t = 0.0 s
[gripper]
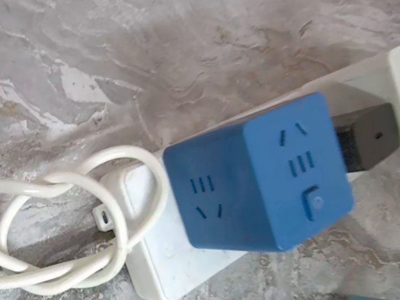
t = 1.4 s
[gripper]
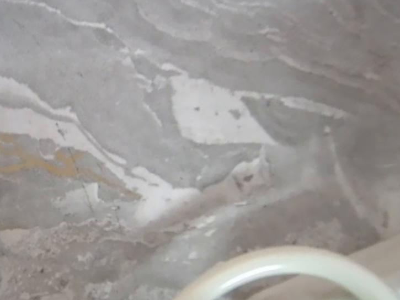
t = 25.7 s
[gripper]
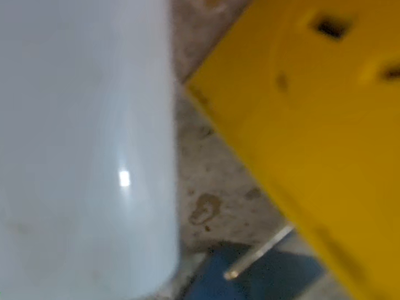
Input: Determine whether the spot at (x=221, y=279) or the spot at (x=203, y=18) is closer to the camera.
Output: the spot at (x=203, y=18)
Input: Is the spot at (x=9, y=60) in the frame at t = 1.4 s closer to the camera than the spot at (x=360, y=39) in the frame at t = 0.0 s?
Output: yes
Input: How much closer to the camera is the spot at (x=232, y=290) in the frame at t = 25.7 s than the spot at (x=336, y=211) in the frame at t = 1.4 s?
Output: 5.3 cm
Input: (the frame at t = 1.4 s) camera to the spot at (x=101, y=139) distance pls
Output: 11.5 cm
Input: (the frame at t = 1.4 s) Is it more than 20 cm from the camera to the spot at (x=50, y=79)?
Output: no
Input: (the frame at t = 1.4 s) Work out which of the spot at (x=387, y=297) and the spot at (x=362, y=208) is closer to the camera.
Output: the spot at (x=387, y=297)
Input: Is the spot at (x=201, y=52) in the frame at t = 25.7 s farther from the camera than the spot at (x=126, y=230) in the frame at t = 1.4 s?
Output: no
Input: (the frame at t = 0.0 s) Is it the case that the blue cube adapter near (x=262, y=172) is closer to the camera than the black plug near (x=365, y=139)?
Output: yes
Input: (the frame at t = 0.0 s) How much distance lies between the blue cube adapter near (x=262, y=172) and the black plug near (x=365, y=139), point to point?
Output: 10.0 cm
